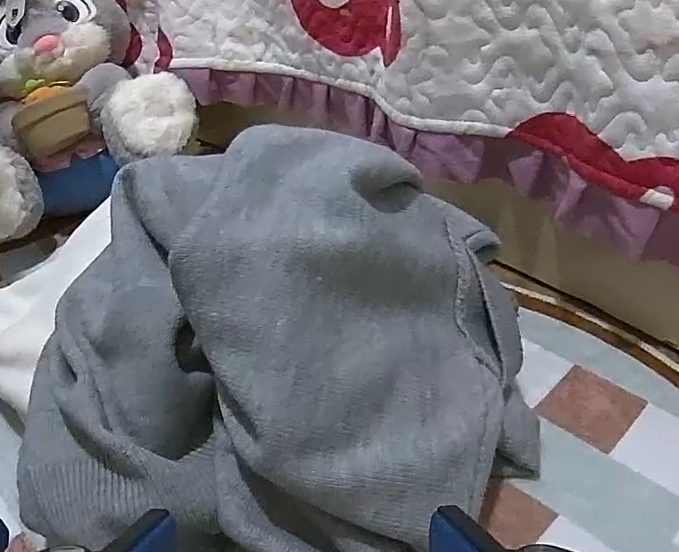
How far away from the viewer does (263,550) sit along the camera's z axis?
0.347 m

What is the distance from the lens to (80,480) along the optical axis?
0.368 metres

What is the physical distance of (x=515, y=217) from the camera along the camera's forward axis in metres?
0.561

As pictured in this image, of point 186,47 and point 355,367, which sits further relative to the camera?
point 186,47

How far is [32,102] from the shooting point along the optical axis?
675mm

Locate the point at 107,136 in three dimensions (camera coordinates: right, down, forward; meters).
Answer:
(-0.269, -0.170, 0.726)

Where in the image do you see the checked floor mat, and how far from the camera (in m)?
(600, 397), 0.462 m

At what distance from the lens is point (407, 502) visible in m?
0.338

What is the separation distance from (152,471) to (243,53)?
0.538m

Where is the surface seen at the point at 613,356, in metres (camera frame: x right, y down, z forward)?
(0.223, 0.059, 0.495)

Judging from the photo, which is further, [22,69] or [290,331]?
[22,69]

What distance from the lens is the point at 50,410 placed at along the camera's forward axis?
0.402 meters

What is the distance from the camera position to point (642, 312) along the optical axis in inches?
19.74

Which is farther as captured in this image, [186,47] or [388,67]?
[186,47]

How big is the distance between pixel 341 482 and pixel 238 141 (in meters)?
0.206

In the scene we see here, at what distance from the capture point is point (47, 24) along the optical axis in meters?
0.714

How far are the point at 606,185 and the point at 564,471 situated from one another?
0.208 meters

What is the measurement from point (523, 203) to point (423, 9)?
18.4cm
